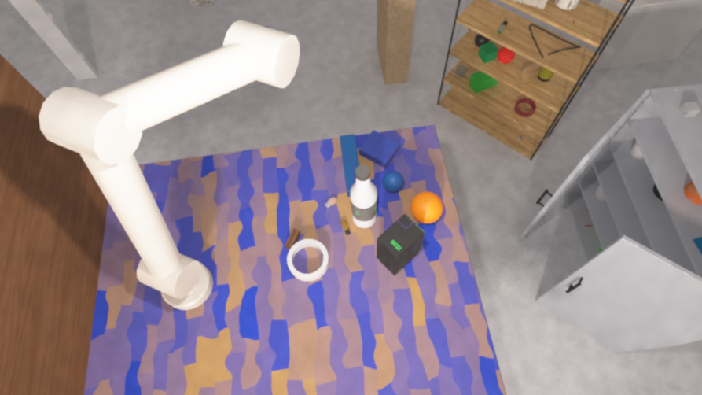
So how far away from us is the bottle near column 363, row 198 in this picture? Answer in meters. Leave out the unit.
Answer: 0.968
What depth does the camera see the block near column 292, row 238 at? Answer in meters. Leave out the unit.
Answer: 1.077
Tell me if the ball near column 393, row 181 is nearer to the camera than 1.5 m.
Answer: yes
